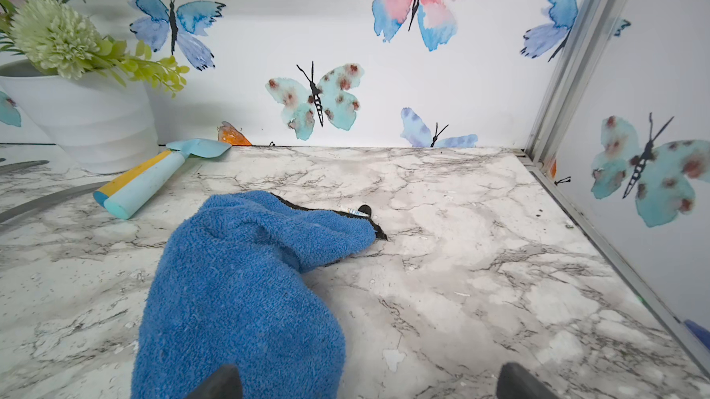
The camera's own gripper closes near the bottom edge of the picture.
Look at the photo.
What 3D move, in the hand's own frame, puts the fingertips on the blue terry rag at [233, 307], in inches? 3.0 to the left, 0.9 down and 2.3 forward
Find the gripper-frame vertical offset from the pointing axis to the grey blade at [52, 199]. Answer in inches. 1.0 down
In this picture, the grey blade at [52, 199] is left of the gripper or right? left
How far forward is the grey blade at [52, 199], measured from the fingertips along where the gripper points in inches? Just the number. 9.0
